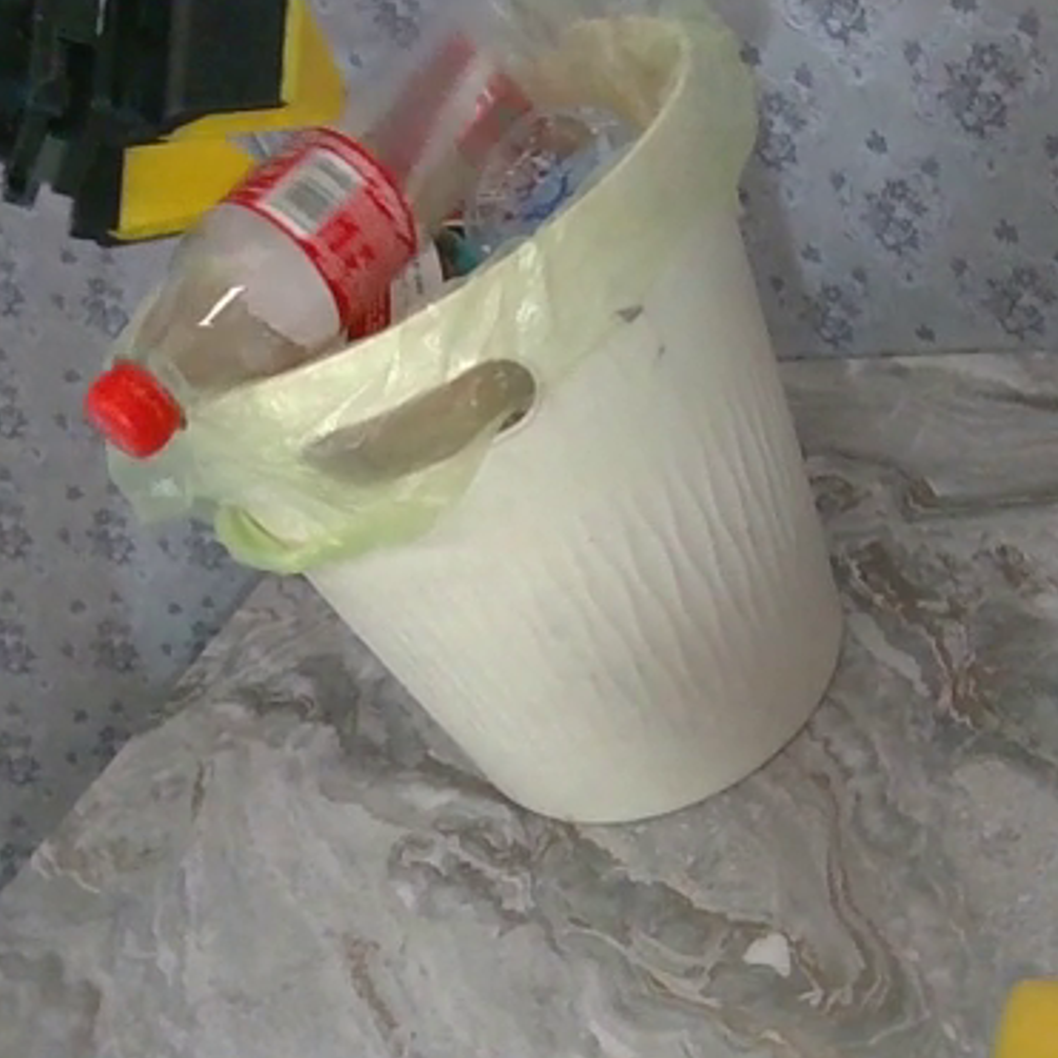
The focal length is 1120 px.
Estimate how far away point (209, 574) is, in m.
0.94
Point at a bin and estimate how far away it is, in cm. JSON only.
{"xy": [611, 614], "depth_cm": 45.3}
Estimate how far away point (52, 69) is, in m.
0.33
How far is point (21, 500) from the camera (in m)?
0.82
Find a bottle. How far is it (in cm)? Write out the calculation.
Pixel: (289, 266)
Edge pixels: (259, 166), (386, 293)
Apparent size = √((386 - 259)² + (293 - 166)²) = 180 px
Actual size ≈ 6.0 cm
Distance from the camera = focal length × actual size / apparent size = 1120 × 6.0 / 180 = 37.3 cm
